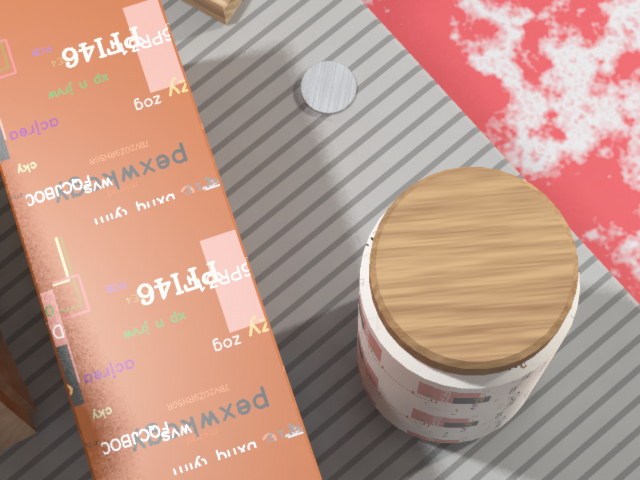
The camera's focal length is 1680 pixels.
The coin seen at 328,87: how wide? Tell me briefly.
That'd be about 2.2 centimetres.
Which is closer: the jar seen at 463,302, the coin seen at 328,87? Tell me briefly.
Closer: the jar
